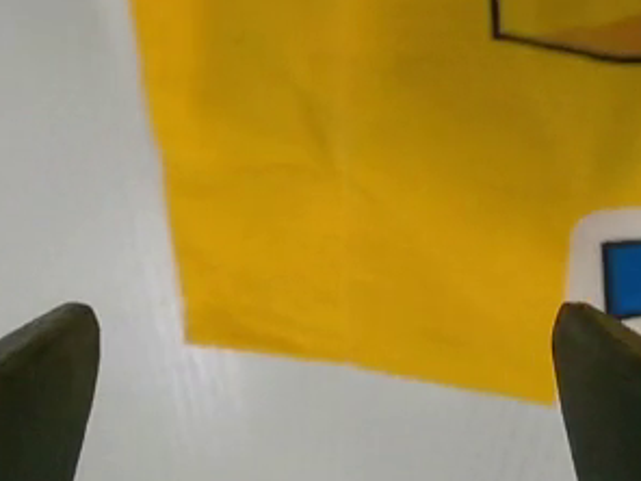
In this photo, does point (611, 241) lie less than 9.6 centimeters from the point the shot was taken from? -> No
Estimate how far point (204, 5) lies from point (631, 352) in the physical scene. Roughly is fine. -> ~0.10 meters
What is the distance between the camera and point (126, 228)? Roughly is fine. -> ~0.21 meters
